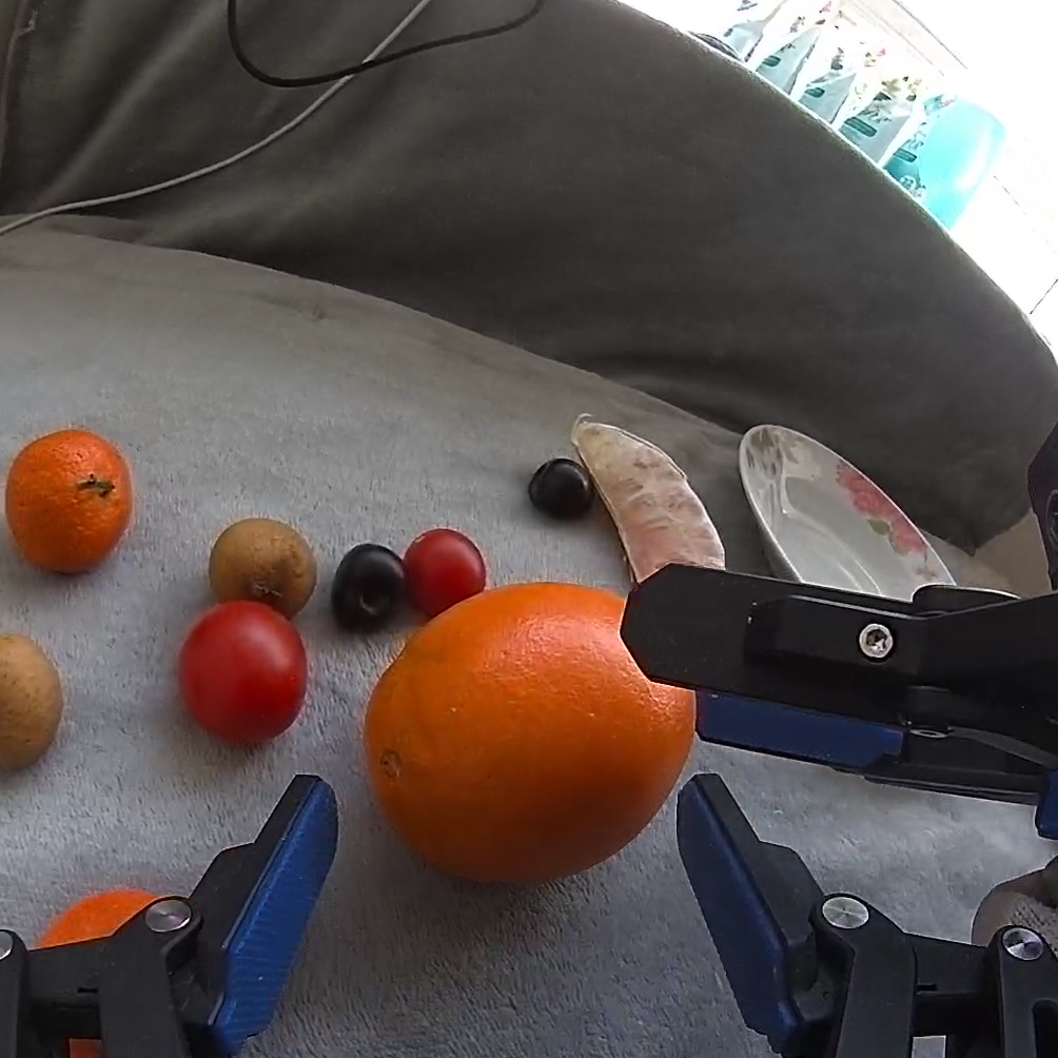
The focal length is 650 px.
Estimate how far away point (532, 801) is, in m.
0.11
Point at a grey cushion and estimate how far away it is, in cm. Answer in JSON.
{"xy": [584, 185], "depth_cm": 27.4}
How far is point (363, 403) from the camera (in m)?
0.23
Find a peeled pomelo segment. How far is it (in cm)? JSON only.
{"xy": [660, 518], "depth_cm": 23.4}
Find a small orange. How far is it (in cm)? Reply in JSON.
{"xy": [520, 746], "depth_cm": 10.8}
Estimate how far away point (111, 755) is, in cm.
12.3
